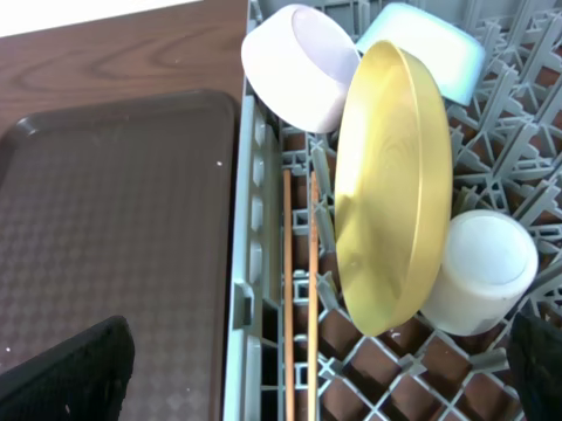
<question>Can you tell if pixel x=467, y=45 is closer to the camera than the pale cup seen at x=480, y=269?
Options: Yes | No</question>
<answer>No</answer>
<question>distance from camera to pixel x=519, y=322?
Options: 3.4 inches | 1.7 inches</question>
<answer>3.4 inches</answer>
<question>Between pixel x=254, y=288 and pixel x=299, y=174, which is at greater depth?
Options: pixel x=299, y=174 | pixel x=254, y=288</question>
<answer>pixel x=299, y=174</answer>
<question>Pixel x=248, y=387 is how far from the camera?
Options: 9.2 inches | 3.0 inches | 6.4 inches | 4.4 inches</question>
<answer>9.2 inches</answer>
